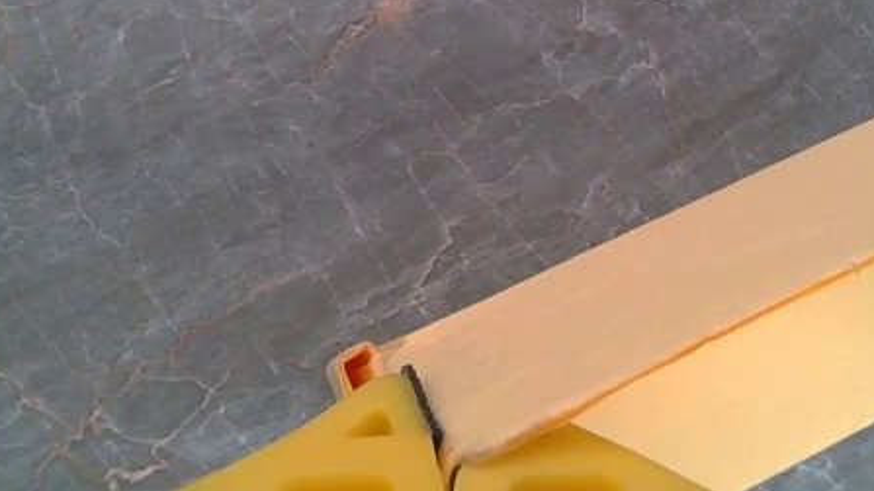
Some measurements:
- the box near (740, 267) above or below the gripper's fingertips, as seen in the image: above
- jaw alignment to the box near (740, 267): 3.7 cm right, then 1.7 cm up
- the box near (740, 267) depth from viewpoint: 9.6 cm
